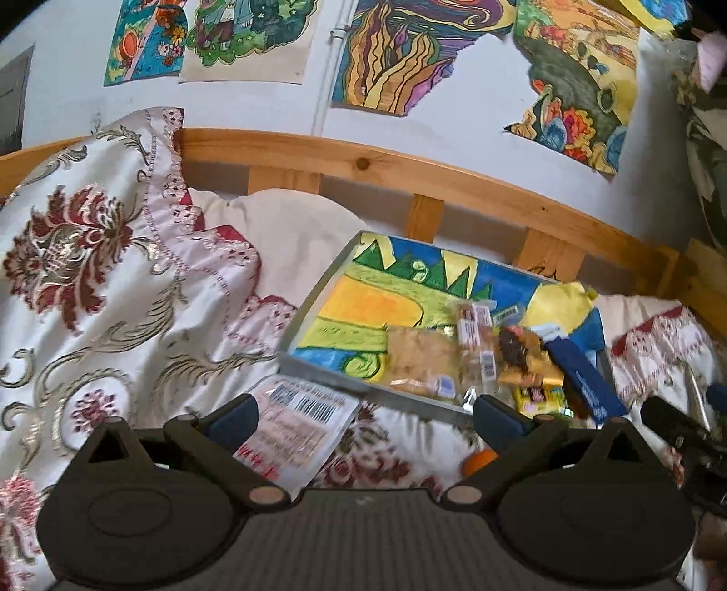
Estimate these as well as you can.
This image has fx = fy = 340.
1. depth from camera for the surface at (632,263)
0.46 m
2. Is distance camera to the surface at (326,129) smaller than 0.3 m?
no
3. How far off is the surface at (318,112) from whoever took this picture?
0.48 m
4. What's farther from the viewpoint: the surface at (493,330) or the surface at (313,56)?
the surface at (313,56)
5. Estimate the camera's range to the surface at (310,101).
0.47 m
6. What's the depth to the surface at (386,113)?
0.47 m
